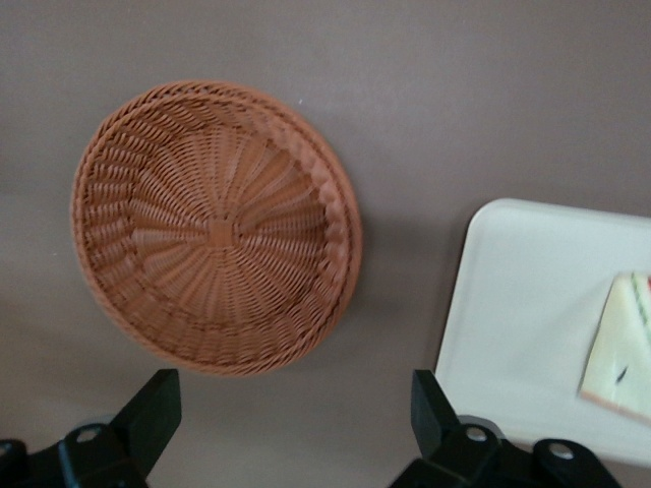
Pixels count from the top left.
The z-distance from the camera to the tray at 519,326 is 17 in.
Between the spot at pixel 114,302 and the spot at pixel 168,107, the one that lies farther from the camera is the spot at pixel 114,302.
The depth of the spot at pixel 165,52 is 16 in.
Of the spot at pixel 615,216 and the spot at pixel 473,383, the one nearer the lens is the spot at pixel 615,216.
